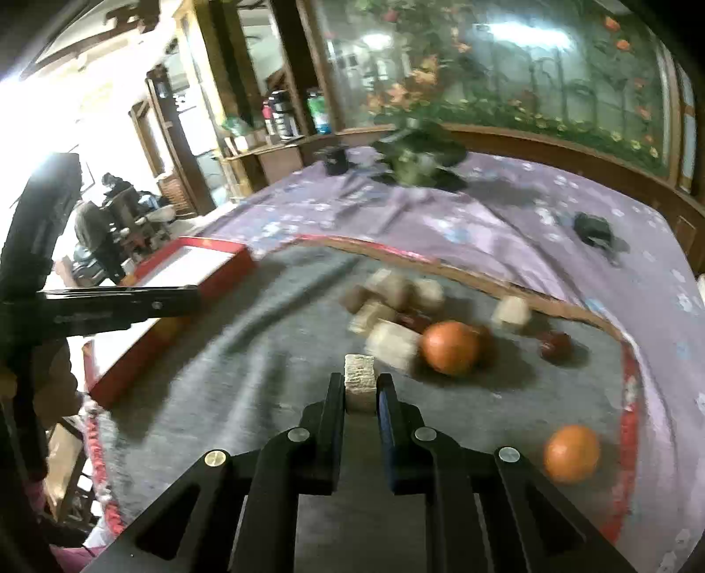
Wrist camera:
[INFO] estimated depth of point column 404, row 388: 6.6 in
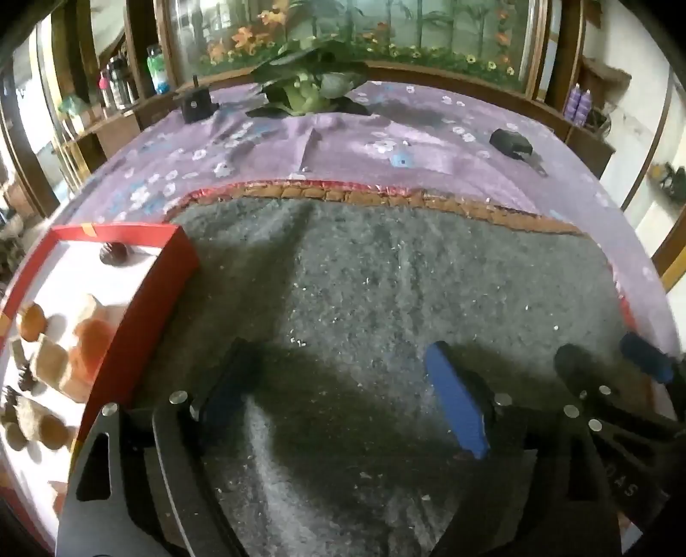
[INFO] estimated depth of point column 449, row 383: 3.4 in
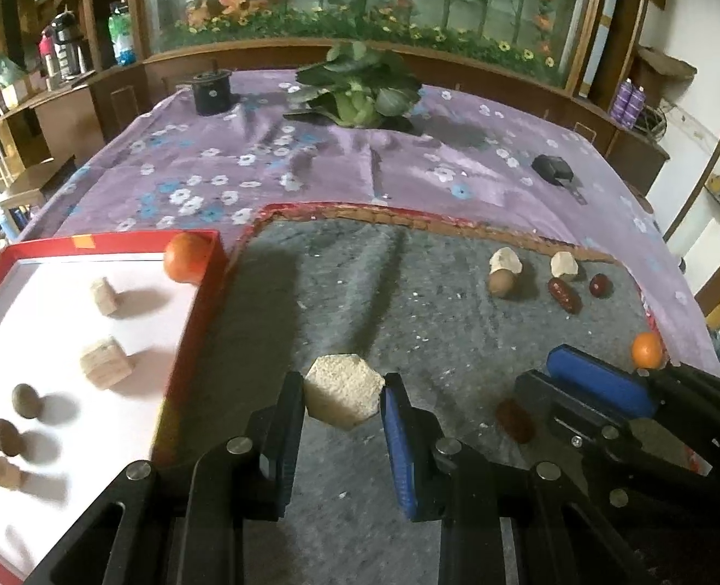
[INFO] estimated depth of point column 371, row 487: 5.8 in
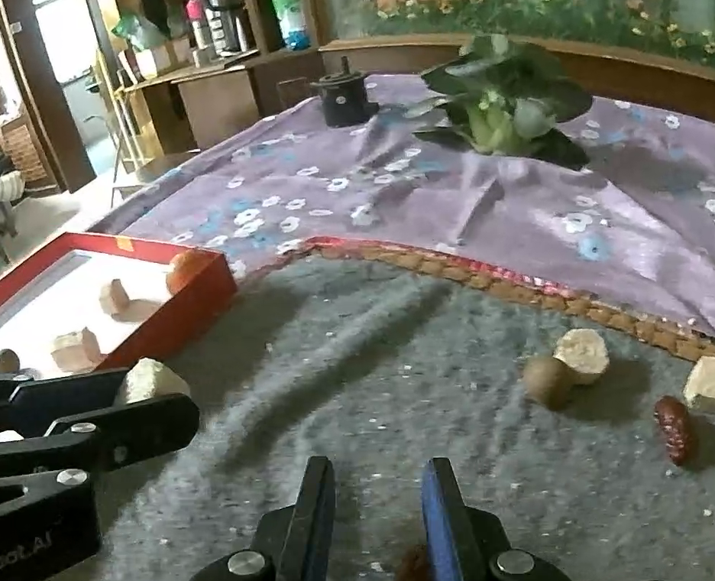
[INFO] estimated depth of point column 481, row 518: 3.4 in
